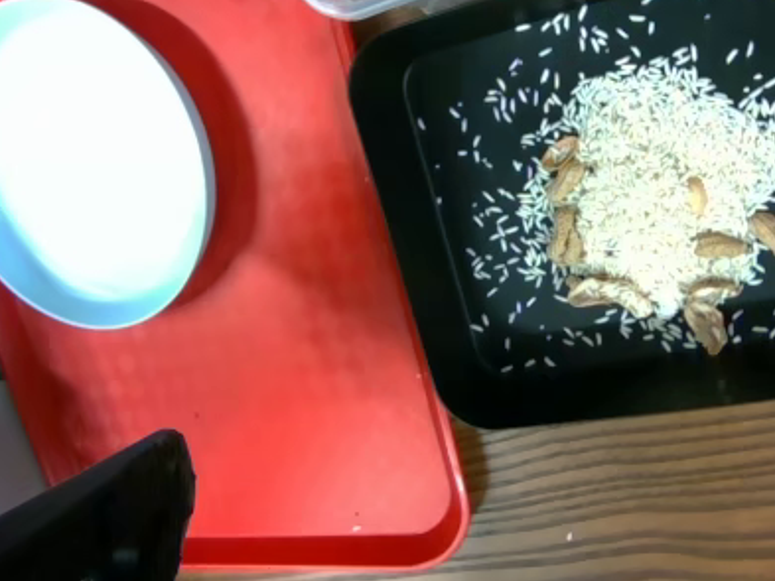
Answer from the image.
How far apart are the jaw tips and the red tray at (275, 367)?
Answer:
30.4 centimetres
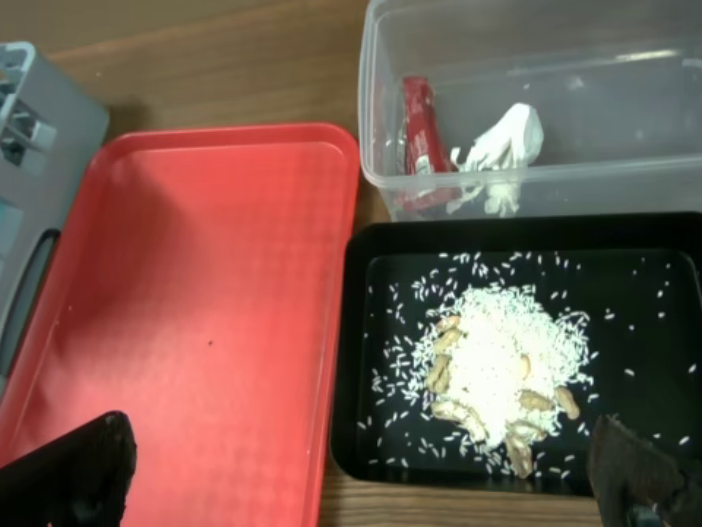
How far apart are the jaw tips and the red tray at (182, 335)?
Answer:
35.6 centimetres
